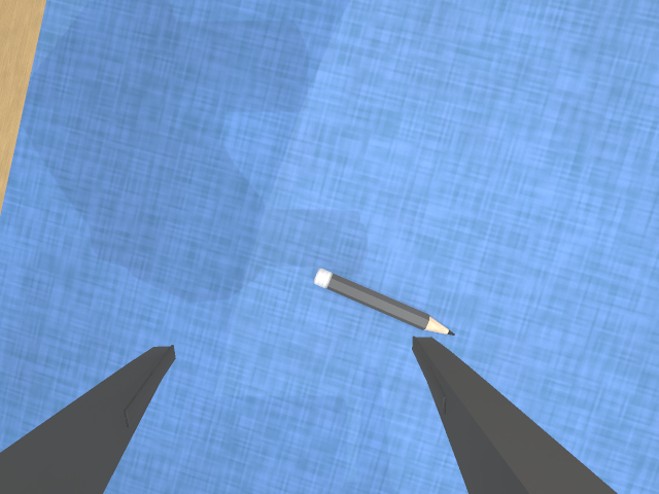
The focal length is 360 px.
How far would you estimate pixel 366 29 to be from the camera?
221 millimetres

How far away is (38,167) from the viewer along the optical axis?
0.243 metres

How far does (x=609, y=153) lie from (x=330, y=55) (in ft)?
0.576

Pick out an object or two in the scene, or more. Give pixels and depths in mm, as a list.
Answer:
- pencil (379,302): 218 mm

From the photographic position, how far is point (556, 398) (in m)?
0.221

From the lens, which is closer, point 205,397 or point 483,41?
point 483,41

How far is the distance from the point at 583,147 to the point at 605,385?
143mm

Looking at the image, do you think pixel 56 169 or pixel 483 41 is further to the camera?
pixel 56 169

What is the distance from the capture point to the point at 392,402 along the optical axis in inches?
9.04

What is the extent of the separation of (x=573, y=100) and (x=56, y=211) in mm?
333

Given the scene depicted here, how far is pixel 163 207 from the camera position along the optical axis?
9.32 inches

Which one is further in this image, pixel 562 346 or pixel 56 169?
pixel 56 169

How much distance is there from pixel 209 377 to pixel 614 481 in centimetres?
25.8

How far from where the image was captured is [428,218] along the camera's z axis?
0.731ft

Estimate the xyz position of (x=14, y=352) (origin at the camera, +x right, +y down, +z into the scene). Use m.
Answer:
(-0.216, 0.073, 0.250)

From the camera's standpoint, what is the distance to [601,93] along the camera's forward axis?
0.212 meters

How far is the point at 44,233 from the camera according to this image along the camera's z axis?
245 mm

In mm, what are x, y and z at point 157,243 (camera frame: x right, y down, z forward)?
(-113, -2, 238)
